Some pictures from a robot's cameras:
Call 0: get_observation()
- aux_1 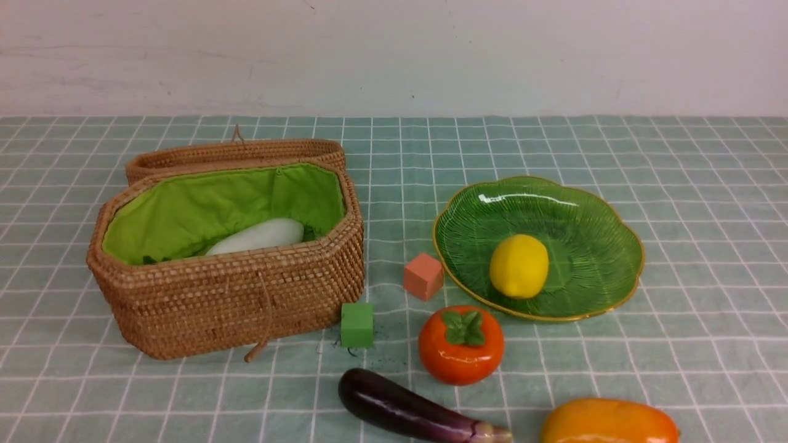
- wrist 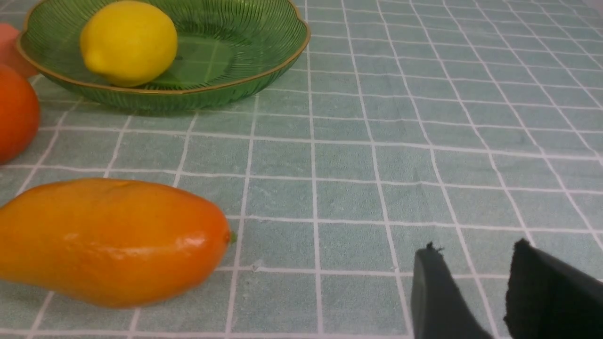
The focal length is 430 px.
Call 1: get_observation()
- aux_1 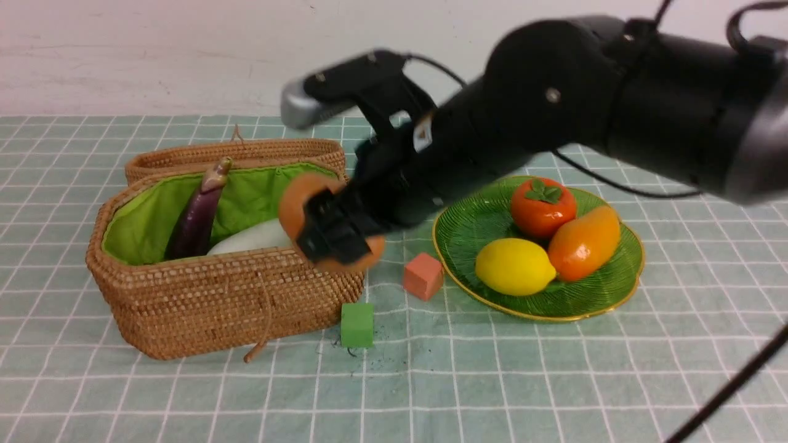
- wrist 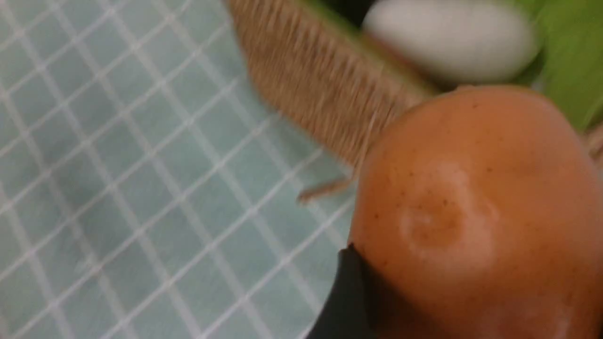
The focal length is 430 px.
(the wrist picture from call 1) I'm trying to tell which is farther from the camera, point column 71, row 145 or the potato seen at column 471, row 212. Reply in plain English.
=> Of point column 71, row 145 and the potato seen at column 471, row 212, the one sitting further away is point column 71, row 145.
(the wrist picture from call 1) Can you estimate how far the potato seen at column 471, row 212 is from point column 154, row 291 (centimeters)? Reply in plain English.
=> A straight line from point column 154, row 291 to the potato seen at column 471, row 212 would be 31.5 centimeters long.
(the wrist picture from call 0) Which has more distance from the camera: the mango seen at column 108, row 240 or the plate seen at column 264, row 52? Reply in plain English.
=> Out of the plate seen at column 264, row 52 and the mango seen at column 108, row 240, the one further from the camera is the plate.
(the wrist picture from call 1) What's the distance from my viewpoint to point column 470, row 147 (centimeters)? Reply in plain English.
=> The camera is separated from point column 470, row 147 by 9.3 centimeters.
